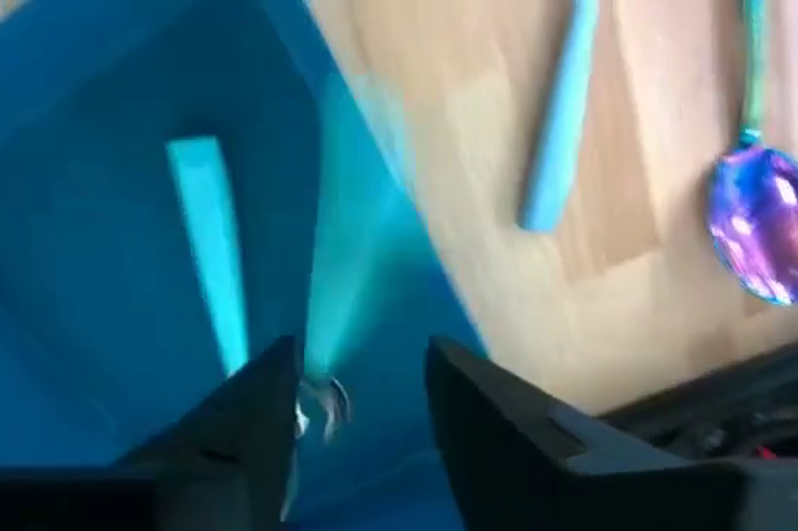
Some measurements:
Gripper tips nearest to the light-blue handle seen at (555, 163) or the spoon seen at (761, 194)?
light-blue handle

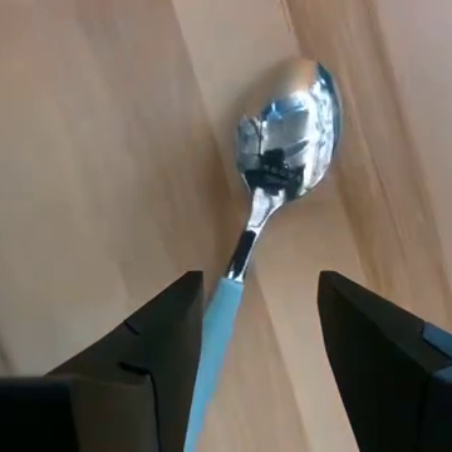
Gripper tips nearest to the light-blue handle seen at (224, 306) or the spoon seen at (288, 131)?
light-blue handle

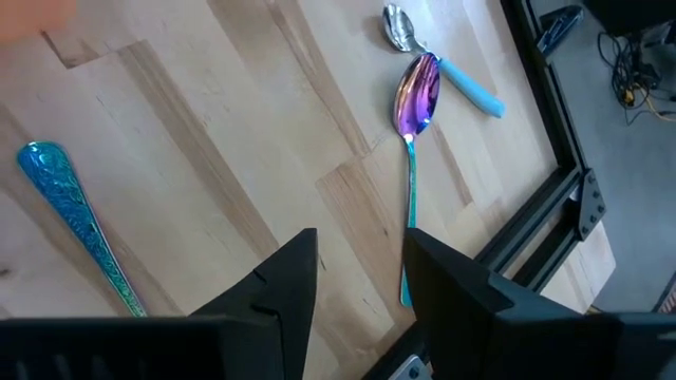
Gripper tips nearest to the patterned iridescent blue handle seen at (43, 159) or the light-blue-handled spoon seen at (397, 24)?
patterned iridescent blue handle

